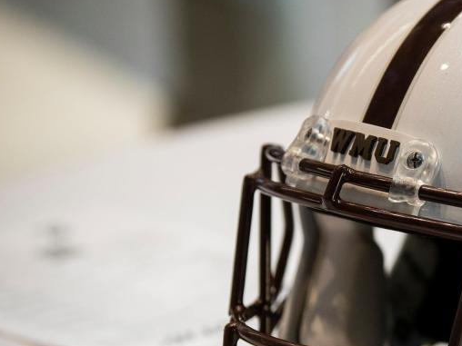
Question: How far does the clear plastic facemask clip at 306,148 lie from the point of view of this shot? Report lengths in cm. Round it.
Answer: approx. 74 cm

